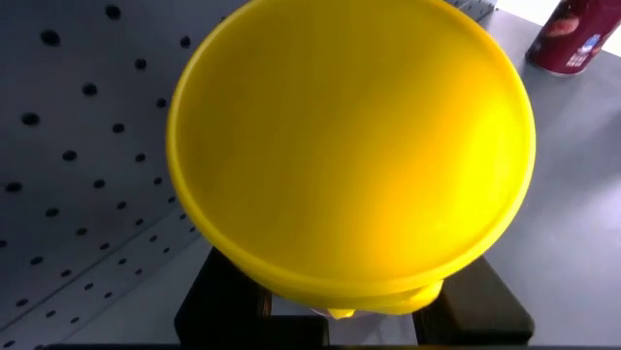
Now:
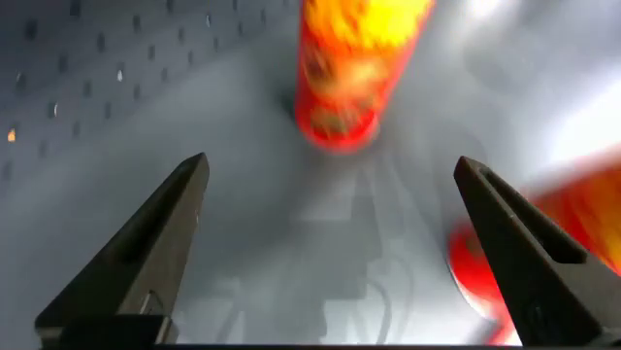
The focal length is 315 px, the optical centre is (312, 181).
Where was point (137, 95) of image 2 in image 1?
[131, 275]
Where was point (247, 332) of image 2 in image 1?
out of view
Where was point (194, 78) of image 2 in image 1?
[191, 249]
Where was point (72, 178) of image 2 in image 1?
out of view
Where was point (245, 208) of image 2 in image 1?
out of view
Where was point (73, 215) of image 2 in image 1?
out of view
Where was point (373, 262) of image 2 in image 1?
out of view
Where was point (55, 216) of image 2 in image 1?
out of view
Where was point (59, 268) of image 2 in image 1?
out of view
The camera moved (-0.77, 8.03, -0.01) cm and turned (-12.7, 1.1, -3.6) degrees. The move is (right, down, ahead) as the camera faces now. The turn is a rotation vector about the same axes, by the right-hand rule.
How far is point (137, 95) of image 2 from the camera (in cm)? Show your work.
In image 1: (131, 275)
Lens distortion: small
With the camera's turn undone = (131, 275) rotated by (12.7, -1.1, 3.6) degrees = (126, 192)
Disparity in y = 192 - 95 = 97 px
Pixels from centre = 192 - 181 = 11 px
Depth = (focal length × move down - pixels from centre × move ahead) / disparity = (315 × 8.03 - 11 × (-0.01)) / 97 = (2529.45 - (-0.11)) / 97 = 2529.56 / 97 = 26.1 cm
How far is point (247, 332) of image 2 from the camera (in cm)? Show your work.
In image 1: out of view, so can't triangulate
Depth ≈ 19.6 cm
